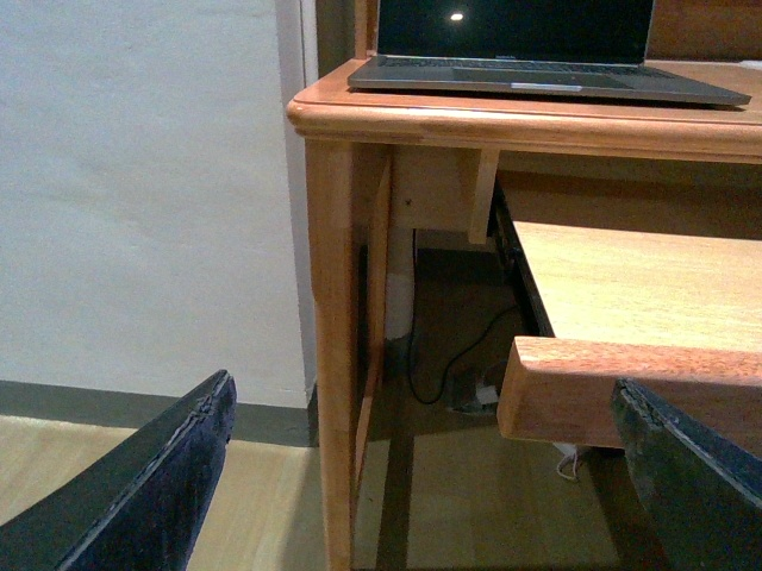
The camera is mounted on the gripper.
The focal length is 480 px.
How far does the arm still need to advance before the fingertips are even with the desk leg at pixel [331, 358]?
roughly 291mm
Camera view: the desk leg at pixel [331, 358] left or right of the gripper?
left
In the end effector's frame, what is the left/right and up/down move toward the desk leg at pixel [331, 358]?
left by 56mm, down by 218mm
